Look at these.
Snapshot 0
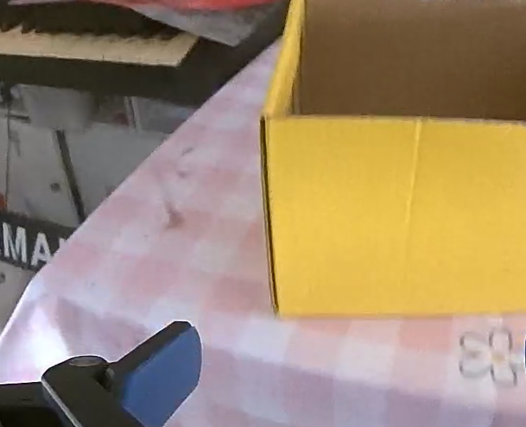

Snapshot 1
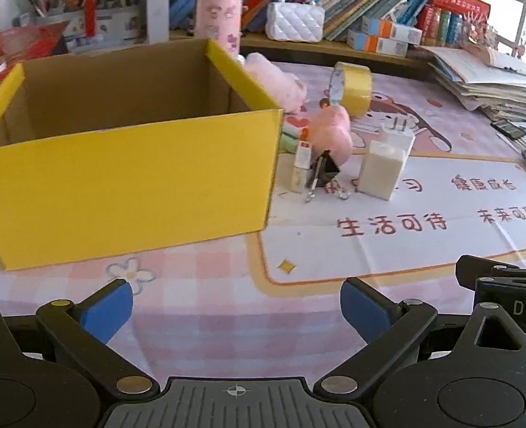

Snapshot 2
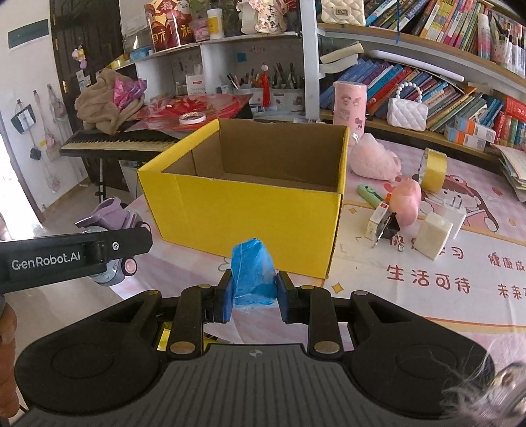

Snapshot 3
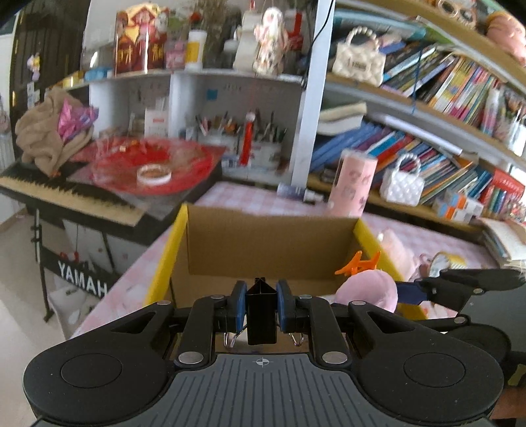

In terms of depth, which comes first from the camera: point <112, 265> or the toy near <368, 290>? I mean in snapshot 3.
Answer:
It's the toy near <368, 290>.
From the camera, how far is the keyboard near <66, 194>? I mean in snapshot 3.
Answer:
It's roughly 48.4 cm from the lens.
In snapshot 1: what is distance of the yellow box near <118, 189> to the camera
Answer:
Estimated at 23.8 cm.
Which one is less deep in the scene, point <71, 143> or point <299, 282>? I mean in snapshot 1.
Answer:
Point <71, 143> is nearer.
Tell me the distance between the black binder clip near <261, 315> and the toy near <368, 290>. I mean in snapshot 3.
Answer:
8.9 cm
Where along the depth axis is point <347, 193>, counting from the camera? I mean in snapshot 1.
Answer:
I'd say 37.8 cm.
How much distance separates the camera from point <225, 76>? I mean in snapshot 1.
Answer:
It's roughly 33.7 cm from the lens.
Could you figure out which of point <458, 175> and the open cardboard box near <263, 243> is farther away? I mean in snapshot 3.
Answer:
Farther: point <458, 175>
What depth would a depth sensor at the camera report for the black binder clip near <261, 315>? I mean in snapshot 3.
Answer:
11.7 cm.
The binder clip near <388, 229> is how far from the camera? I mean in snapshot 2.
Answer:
Maybe 29.2 cm.
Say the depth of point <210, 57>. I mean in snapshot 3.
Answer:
I'd say 60.2 cm.
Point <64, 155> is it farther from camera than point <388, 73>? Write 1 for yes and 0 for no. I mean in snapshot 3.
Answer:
1
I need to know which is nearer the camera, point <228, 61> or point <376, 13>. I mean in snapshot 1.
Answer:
Point <228, 61> is closer to the camera.
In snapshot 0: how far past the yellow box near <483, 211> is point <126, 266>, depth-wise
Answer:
Just about 9.5 cm.
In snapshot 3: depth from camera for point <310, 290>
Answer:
Close to 35.7 cm.
